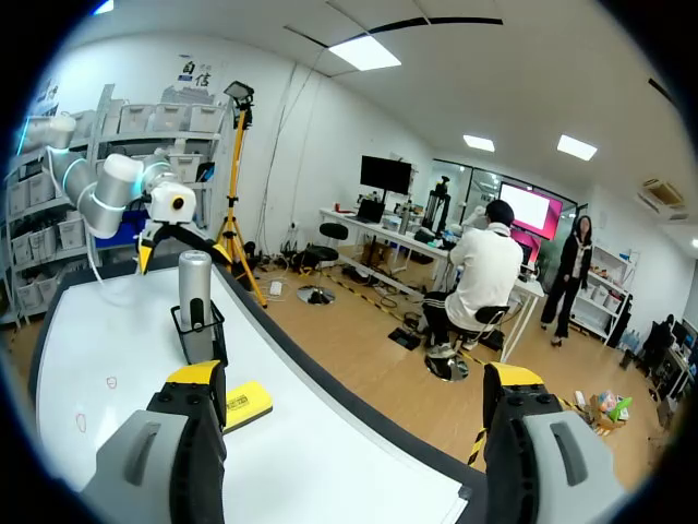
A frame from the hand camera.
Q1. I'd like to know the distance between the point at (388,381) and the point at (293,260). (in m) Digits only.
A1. 1.867

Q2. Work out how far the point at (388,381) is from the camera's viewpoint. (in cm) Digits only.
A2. 136.5

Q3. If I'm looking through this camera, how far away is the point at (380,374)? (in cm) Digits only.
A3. 141.4

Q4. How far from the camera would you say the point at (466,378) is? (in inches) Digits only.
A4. 56.7

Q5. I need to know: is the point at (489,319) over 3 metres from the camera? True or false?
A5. false

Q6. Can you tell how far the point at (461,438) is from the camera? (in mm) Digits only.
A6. 936

